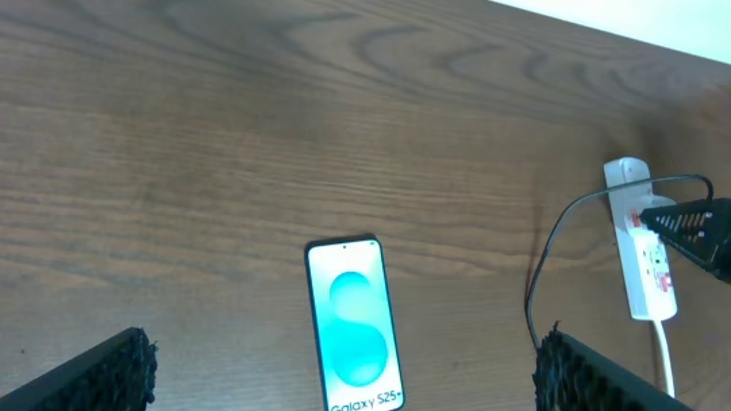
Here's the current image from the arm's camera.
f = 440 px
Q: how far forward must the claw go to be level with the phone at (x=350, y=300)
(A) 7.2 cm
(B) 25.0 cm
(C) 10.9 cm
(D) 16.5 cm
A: (B)
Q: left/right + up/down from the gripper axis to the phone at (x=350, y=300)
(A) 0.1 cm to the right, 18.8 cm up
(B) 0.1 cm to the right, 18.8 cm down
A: (B)
